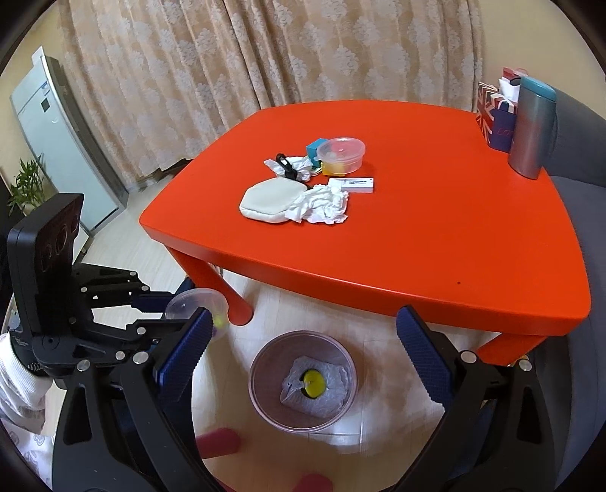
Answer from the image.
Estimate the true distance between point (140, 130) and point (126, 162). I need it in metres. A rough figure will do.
Looks like 0.4 meters.
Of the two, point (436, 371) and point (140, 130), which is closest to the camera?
Point (436, 371).
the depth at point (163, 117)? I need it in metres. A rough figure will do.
Close to 1.2 meters.
